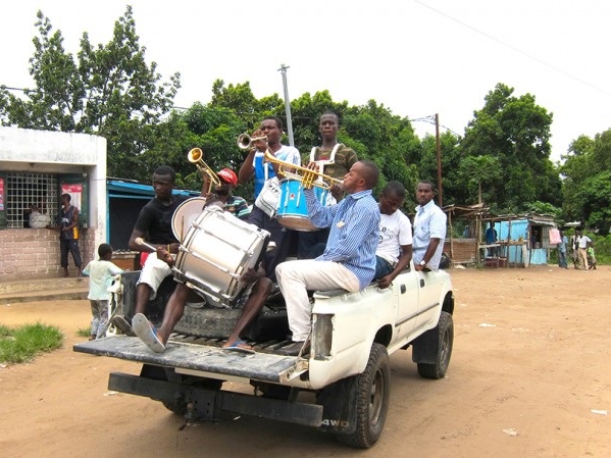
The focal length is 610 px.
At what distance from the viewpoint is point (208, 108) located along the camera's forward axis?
20.1 meters

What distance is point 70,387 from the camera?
5996mm

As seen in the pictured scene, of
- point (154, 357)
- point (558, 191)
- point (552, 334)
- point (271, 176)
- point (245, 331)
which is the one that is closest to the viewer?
point (154, 357)

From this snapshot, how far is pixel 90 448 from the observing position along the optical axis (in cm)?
429

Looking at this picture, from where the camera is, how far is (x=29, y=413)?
516 cm

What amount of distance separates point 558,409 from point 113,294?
3911 mm

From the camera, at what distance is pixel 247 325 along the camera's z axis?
418 centimetres

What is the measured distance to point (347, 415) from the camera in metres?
3.98

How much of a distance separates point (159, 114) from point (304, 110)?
5.29 m

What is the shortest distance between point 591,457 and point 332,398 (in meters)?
1.88

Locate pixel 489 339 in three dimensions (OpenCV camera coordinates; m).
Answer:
(2.68, 1.61, 9.01)

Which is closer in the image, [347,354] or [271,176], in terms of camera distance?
[347,354]

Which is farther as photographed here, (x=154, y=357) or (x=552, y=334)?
(x=552, y=334)

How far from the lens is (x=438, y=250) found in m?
6.34

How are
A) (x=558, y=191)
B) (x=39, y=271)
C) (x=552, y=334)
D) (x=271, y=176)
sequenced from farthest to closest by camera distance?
1. (x=558, y=191)
2. (x=39, y=271)
3. (x=552, y=334)
4. (x=271, y=176)

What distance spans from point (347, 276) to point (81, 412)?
276cm

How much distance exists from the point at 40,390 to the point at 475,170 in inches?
989

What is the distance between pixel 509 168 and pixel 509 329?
71.6ft

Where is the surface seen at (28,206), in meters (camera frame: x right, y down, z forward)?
(-5.81, -0.47, 12.66)

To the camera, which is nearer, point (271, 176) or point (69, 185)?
point (271, 176)

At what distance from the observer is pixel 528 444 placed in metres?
4.52

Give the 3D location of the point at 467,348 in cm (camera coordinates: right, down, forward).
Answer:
(217, 160, 826)

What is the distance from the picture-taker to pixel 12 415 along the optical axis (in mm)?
5098
